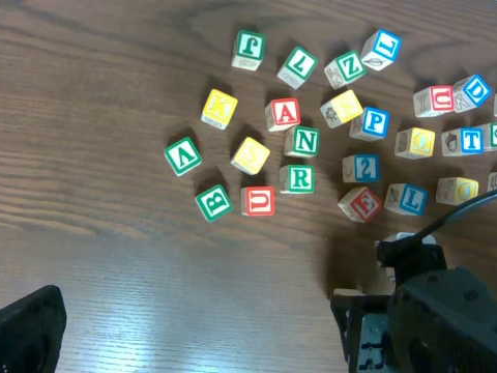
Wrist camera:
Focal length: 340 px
Before grasping the wooden block seen at 250,156, does the gripper need to go left? Answer in JSON.

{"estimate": false}

How far to go forward till I'm level with the cube seen at 381,48 in meters? Answer in JSON.

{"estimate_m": 0.349}

distance from camera to the wooden block seen at 250,156 in meters? Answer in JSON.

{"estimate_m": 0.361}

right of the claw: the cube seen at 381,48? Answer in JSON.

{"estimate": true}

